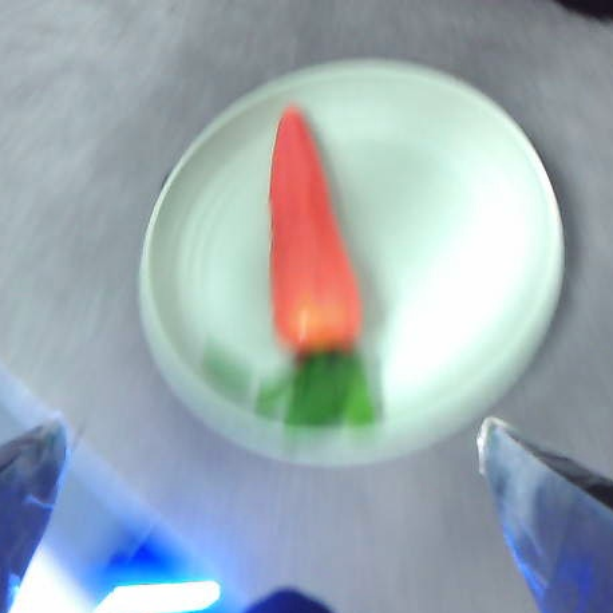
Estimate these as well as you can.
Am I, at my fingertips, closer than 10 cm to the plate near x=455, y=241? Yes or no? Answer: No
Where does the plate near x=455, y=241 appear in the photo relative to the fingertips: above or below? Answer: Above
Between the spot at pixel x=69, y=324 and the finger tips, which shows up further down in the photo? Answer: The finger tips
